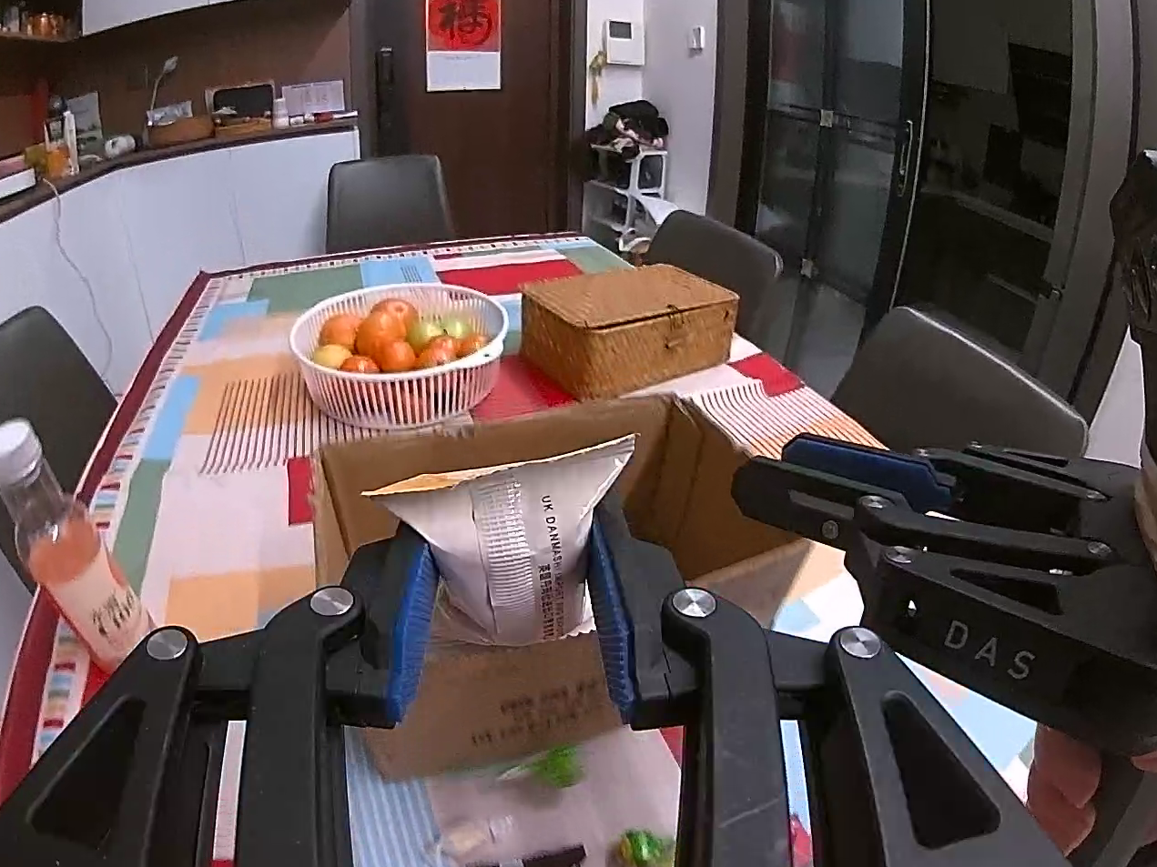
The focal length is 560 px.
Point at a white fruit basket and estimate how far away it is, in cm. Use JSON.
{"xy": [400, 353], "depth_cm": 58.7}
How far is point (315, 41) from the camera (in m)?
1.85
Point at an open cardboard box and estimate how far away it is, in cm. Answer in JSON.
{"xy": [519, 703], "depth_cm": 23.0}
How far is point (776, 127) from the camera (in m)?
1.72
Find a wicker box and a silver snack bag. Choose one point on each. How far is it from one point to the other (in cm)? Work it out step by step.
Wicker box: pixel (628, 330), depth: about 62.3 cm
Silver snack bag: pixel (519, 549), depth: about 9.9 cm
Offset in the image plane: about 14.6 cm
Depth offset = 62.3 - 9.9 = 52.4 cm
Total distance = sqrt(offset in the image plane^2 + depth offset^2) = sqrt(14.6^2 + 52.4^2) = 54.4 cm
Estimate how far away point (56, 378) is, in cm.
69.9
